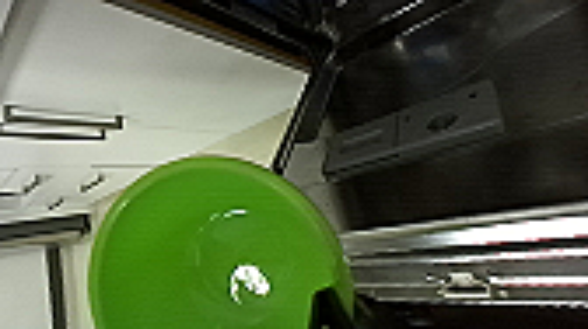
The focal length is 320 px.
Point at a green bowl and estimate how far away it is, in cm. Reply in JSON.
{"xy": [211, 253], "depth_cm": 20.1}
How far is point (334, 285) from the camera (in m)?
0.12
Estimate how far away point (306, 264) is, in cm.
17.4
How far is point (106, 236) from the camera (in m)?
0.17
